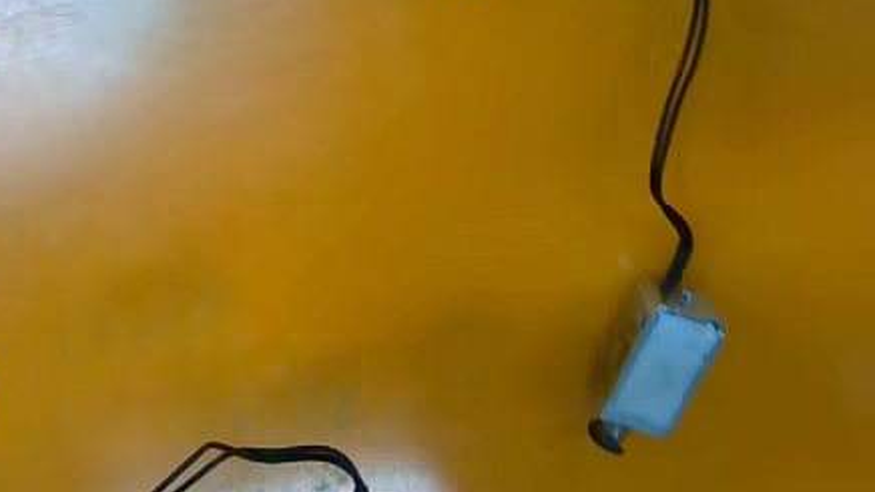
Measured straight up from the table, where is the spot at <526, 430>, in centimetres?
0.0 centimetres
